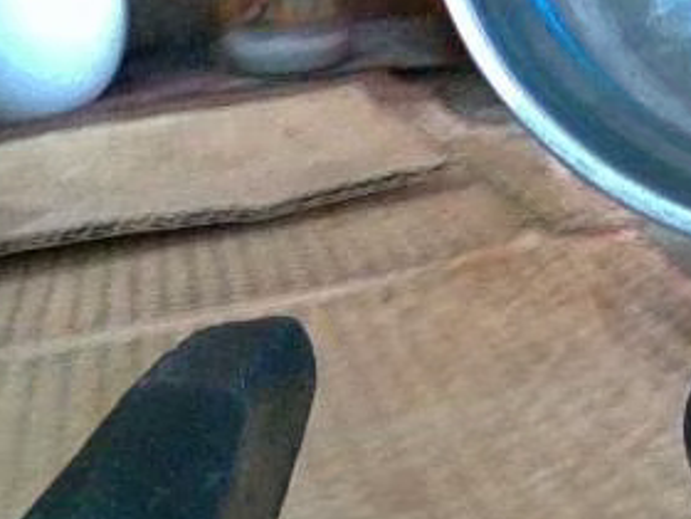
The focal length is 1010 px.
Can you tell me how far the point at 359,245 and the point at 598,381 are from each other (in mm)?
100

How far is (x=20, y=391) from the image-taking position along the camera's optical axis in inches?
8.73

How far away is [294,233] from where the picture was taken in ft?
0.957

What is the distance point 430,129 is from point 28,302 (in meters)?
0.171

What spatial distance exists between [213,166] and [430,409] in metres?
0.190

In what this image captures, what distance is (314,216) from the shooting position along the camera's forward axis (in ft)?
0.993

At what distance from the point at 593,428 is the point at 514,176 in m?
0.149

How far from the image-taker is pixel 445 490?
6.52 inches

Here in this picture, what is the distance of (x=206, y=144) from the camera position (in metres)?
0.379

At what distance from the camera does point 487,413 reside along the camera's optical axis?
18.7 centimetres

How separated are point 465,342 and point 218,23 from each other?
36.0 cm

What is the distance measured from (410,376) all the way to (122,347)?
0.072 metres

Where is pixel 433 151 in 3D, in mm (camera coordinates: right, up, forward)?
(30, 36, 335)

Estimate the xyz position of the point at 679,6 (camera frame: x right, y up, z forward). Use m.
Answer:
(0.063, 0.048, 0.184)

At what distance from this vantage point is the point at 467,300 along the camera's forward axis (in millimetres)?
235

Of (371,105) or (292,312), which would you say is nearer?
(292,312)

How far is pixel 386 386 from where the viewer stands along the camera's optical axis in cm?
20.2

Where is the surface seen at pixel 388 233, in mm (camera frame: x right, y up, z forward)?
(13, 7, 283)

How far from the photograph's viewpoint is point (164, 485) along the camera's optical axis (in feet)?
0.225
